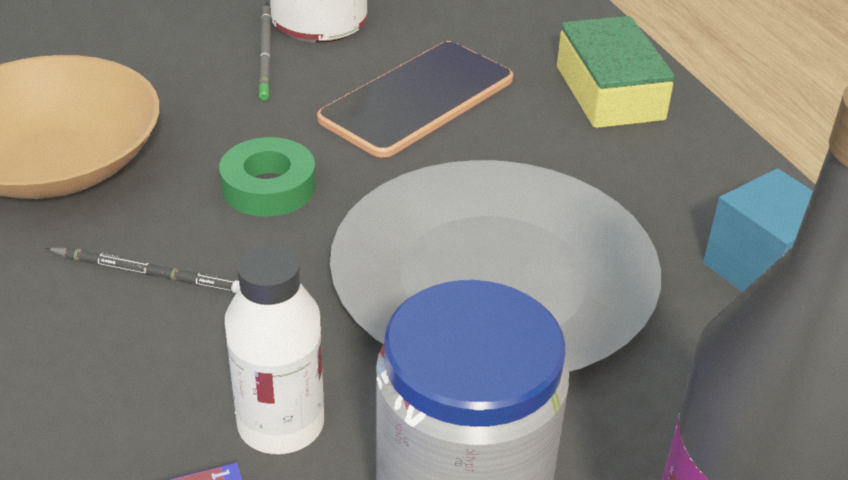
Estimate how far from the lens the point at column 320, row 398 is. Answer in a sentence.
The point at column 320, row 398 is at a depth of 61.3cm.
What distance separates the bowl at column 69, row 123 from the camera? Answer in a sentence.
From the viewpoint of this photo, the bowl at column 69, row 123 is 83.6cm away.
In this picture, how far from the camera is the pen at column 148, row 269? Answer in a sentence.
In camera coordinates, the pen at column 148, row 269 has a depth of 71.5cm.
